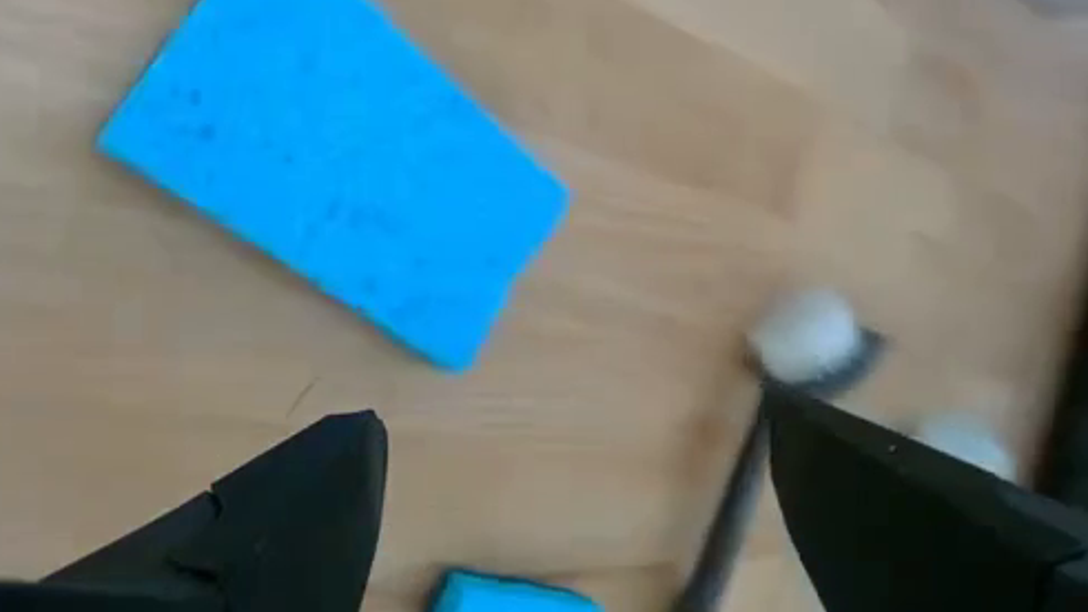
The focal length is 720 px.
Q1. What's the actual width across the blue sponge? Round it.
A1. 6 cm

Q2. How long is the blue sponge in reality? Round it.
A2. 10 cm

